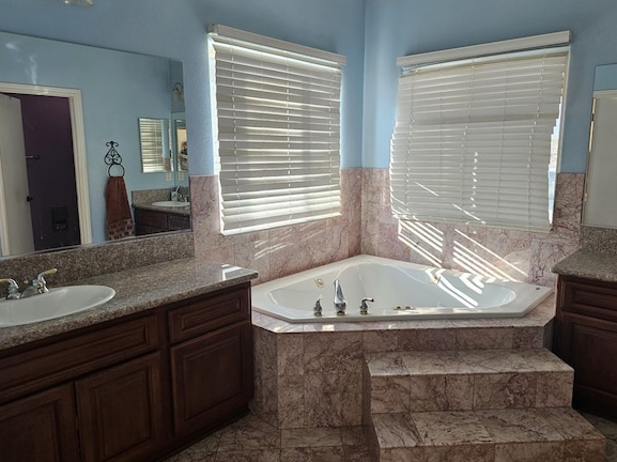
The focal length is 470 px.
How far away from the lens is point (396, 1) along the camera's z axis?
3646mm

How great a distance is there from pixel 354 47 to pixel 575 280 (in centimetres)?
244

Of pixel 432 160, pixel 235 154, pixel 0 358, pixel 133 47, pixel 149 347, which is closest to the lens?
pixel 0 358

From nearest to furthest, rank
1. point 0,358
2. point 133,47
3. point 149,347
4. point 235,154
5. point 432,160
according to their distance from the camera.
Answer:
point 0,358 → point 149,347 → point 133,47 → point 235,154 → point 432,160

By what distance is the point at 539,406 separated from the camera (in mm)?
2320

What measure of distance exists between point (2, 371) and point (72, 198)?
0.94 m

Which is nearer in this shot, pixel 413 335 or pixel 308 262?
pixel 413 335

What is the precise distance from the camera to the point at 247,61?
119 inches

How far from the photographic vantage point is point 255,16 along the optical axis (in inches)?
120

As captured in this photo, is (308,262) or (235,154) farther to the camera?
(308,262)

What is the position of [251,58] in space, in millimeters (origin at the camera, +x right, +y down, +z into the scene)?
(-367, -1123, 3040)

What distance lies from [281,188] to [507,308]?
5.54 ft

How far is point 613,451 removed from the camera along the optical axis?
7.62 feet

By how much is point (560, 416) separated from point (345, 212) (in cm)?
221

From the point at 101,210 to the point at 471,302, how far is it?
2.44 metres

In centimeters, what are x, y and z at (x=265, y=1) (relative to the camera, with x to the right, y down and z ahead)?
(-28, -152, 310)

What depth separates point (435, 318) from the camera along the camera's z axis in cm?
265

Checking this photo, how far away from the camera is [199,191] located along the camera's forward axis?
2.89 meters

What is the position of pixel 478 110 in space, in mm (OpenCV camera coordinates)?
(1228, -869, 3333)

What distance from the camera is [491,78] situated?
10.6 ft

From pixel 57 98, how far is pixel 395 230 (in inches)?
104

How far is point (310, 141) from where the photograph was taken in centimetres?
355

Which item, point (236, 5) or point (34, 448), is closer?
point (34, 448)
